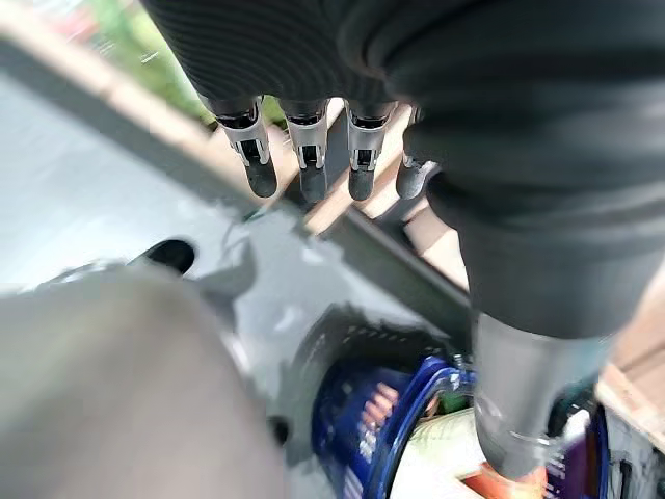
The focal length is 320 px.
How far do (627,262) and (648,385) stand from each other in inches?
22.90

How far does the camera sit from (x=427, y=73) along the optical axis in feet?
0.18

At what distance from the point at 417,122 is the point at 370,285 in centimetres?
73.5

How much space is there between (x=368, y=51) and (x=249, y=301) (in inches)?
25.96

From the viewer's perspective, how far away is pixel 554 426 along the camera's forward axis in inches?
3.71

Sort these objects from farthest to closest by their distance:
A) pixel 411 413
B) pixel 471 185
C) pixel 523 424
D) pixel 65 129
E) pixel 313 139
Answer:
pixel 65 129
pixel 411 413
pixel 313 139
pixel 523 424
pixel 471 185

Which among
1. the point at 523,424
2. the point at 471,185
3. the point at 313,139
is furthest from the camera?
the point at 313,139

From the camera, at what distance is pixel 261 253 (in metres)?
0.69

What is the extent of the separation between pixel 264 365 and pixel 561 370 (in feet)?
2.22

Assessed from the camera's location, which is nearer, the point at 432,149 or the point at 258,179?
the point at 432,149

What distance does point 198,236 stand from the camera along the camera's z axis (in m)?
0.64

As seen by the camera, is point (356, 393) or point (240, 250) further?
point (240, 250)

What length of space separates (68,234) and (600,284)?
71.5cm

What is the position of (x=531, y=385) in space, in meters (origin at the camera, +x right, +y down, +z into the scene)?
(0.049, 0.030, 0.084)

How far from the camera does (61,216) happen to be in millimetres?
552

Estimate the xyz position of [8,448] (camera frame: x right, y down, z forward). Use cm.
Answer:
(-11.7, 6.3, 11.2)

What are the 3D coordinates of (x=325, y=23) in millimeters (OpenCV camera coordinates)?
(-3, -45, 60)

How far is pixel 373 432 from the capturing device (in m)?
0.43

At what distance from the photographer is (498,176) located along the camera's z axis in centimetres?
5.8

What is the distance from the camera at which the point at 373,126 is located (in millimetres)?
144

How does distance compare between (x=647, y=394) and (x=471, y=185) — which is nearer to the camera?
(x=471, y=185)

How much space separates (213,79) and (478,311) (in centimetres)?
8.9

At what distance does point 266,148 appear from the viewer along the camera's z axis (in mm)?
145
